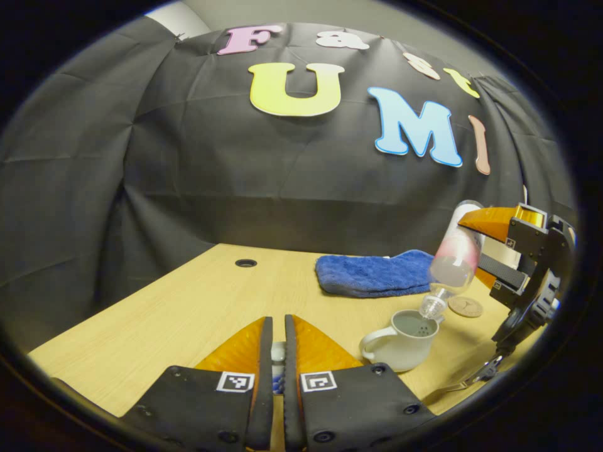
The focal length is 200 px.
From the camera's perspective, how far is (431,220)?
0.61m

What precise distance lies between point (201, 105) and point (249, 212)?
468 millimetres

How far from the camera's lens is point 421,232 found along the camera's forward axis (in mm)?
623

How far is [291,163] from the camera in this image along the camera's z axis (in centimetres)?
59.2

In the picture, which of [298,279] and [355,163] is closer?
[298,279]

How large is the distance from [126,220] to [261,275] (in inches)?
23.29

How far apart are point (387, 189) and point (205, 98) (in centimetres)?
70.8

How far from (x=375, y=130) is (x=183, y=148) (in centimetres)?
64.4

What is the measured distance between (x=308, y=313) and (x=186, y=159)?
614mm

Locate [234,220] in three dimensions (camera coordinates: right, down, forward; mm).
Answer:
(-217, -21, 628)

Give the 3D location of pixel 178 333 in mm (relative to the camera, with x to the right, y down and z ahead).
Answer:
(-162, 167, 196)

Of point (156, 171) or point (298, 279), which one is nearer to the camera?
point (298, 279)

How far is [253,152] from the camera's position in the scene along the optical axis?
570mm

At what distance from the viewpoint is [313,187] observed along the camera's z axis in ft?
1.99

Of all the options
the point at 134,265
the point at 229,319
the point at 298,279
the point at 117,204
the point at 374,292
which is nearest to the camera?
the point at 229,319

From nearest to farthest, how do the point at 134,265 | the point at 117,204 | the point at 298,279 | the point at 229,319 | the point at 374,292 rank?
1. the point at 229,319
2. the point at 374,292
3. the point at 298,279
4. the point at 117,204
5. the point at 134,265

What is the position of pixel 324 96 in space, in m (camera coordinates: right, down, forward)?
(0.093, -0.490, 0.538)

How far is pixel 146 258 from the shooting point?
59.3 cm

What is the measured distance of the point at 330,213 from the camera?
622mm

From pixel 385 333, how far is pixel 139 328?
12.49 inches

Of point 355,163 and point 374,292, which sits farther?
point 355,163

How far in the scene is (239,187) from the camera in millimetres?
590

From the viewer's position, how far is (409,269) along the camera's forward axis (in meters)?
0.45
